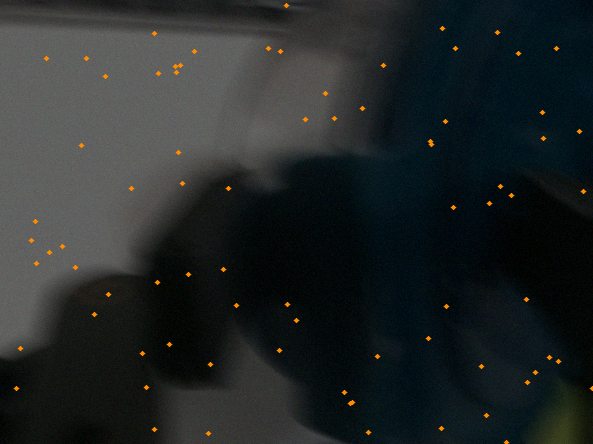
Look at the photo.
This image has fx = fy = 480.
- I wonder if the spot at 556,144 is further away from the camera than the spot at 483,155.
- Yes.
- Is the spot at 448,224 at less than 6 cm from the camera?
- No.
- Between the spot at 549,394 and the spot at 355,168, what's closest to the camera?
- The spot at 355,168.
